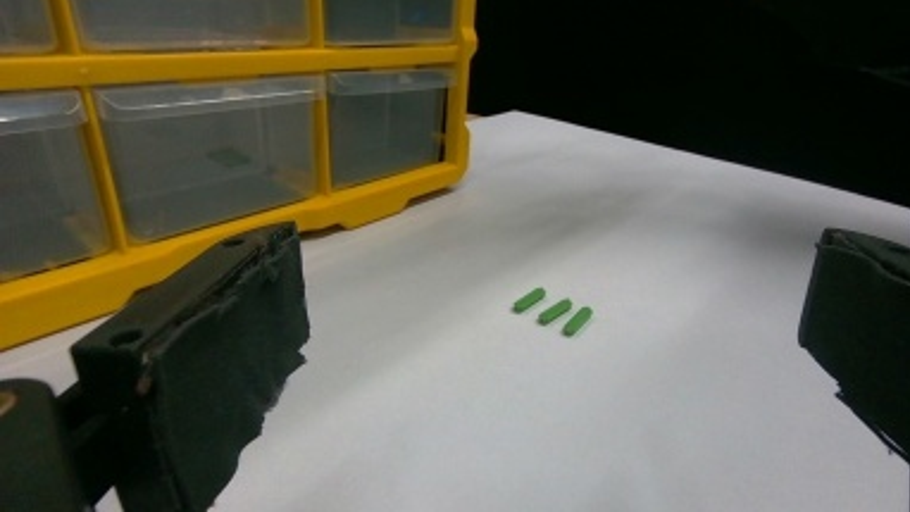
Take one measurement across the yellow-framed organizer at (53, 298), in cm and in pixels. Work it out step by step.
Real size ≈ 25.9 cm
Opposite edges: (86, 145), (468, 145)
Apparent size = 468 - 86 = 382 px
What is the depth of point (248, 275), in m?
0.071
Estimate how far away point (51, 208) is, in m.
0.232
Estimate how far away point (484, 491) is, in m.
0.186
